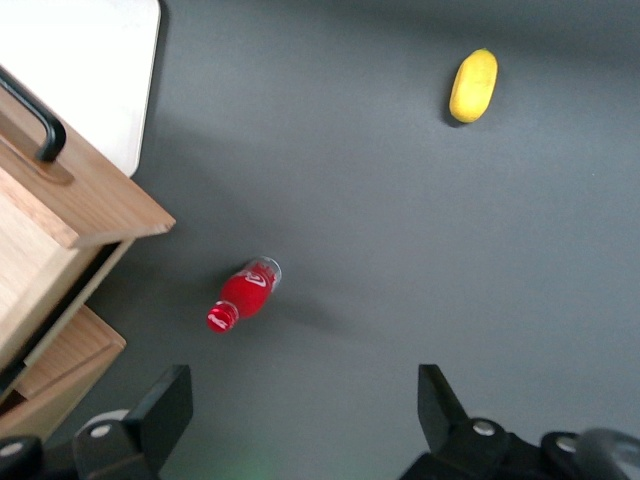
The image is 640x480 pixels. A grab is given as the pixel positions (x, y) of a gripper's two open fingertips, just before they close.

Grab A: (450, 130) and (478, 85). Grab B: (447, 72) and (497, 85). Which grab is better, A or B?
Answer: B

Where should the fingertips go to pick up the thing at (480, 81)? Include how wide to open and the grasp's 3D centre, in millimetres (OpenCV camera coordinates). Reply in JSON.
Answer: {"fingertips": [[445, 80], [494, 93]], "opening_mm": 64, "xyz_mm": [185, -196, 487]}

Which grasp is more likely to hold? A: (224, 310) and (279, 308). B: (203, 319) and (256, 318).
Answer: B

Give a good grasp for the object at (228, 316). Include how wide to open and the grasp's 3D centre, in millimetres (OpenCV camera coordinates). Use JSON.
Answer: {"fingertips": [[210, 295], [245, 325]], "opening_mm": 50, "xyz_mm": [-104, 76, 417]}

